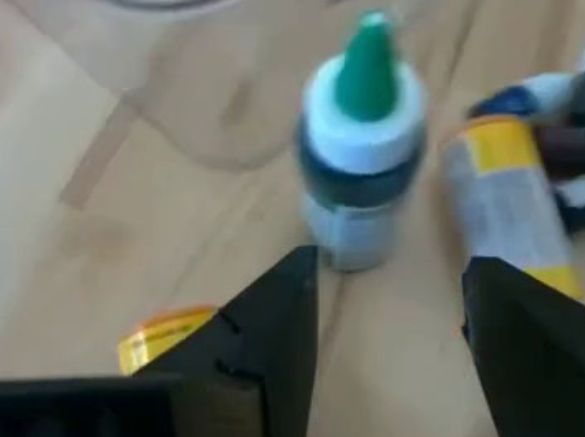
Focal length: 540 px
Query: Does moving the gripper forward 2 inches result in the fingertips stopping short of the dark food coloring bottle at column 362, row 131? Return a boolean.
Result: false
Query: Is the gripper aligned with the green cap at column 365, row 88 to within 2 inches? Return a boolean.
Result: true
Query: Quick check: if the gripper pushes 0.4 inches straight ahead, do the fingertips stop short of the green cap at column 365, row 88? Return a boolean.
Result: true
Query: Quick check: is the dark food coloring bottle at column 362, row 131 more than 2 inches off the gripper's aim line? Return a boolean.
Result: false
